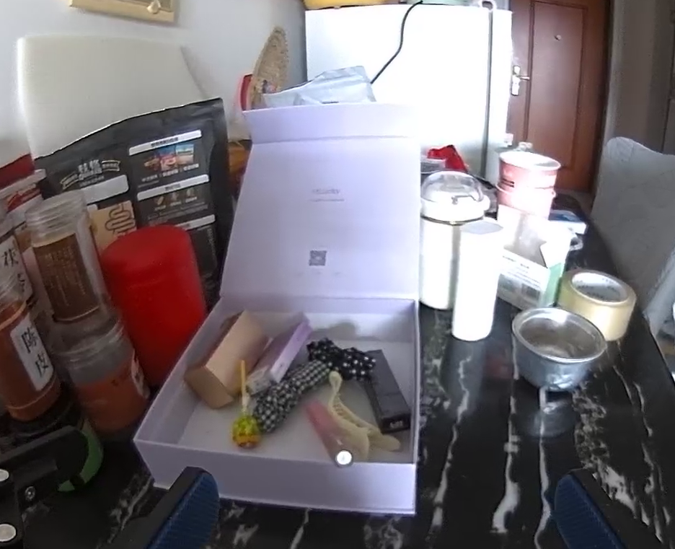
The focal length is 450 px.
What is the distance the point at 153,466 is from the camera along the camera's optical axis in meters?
0.316

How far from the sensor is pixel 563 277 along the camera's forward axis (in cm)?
51.6

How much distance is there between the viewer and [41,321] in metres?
0.347

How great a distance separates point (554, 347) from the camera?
1.451 ft

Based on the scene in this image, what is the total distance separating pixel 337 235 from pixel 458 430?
250 millimetres

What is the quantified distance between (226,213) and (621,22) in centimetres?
373.3

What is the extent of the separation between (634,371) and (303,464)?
1.264 ft

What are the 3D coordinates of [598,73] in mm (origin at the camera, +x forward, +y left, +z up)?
(3068, -2145, 1841)

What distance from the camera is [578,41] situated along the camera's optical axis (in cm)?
301.4

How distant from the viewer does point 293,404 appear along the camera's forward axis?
390mm

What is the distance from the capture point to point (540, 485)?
0.302 meters

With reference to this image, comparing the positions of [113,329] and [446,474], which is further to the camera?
[113,329]

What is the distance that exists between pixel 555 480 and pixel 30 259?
1.684ft

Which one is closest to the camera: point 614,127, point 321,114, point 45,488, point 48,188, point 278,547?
point 45,488

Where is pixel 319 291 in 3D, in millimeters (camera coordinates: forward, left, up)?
(478, 19, -18)

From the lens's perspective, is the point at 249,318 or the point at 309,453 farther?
the point at 249,318

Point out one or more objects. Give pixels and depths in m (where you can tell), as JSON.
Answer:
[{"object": "white bottle", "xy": [476, 278], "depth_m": 0.458}, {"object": "open lilac box", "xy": [281, 487], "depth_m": 0.300}, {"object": "tape roll", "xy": [598, 303], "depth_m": 0.455}, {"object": "cream hair clip", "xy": [355, 424], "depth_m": 0.354}, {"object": "metal bowl", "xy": [557, 349]}]

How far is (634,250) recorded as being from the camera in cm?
66.7
